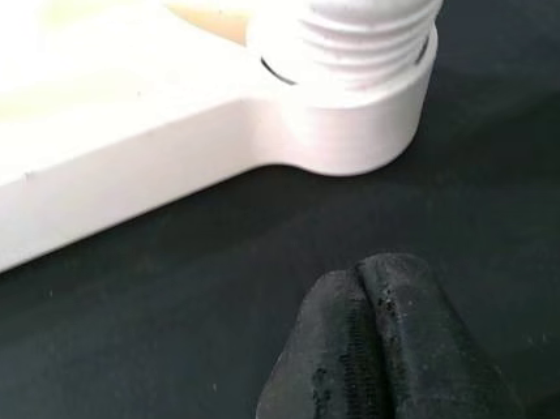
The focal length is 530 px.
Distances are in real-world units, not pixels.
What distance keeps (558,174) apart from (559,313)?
0.06 metres

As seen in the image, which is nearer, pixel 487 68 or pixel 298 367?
pixel 298 367

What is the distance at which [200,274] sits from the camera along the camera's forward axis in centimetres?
19.7

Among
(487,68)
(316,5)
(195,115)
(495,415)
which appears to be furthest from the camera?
(487,68)

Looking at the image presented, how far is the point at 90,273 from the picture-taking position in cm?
19.9

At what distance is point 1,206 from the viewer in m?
0.18

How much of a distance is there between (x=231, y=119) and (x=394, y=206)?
7.0 cm

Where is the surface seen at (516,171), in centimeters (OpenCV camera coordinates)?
(9.5, -1.5, 20.6)

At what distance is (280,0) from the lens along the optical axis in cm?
14.7

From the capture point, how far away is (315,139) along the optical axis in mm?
190

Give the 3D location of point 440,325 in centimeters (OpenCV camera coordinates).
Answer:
(2.1, 1.5, 6.9)

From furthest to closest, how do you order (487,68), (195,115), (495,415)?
(487,68) > (195,115) > (495,415)

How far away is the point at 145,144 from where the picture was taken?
0.18 metres

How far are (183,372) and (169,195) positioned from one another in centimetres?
6.4

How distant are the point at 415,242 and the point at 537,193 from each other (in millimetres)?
53

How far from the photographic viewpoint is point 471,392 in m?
0.06

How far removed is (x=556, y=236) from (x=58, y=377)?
0.609ft

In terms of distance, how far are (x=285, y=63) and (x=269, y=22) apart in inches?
0.51

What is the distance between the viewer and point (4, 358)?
0.619ft

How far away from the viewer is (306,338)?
74 millimetres

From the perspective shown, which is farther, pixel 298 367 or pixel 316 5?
pixel 316 5

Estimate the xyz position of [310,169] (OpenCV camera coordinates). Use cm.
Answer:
(1.2, -1.6, 20.9)

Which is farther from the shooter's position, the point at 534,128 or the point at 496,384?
the point at 534,128
